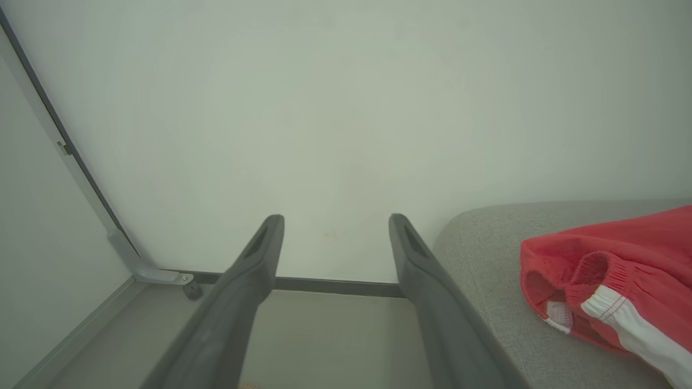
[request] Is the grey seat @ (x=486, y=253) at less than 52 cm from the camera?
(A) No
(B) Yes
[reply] B
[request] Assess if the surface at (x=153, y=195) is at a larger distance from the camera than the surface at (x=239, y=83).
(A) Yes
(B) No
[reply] A
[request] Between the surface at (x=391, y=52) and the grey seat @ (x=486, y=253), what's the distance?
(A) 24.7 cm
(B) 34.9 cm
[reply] B
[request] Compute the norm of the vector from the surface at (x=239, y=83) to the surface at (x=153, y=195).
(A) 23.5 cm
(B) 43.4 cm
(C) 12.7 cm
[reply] B
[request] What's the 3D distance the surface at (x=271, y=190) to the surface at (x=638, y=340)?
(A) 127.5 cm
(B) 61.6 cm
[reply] B
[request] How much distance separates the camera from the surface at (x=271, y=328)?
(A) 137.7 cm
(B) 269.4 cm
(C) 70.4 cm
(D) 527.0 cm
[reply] C
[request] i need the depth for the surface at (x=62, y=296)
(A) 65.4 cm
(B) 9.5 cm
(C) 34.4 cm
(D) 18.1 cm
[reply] A
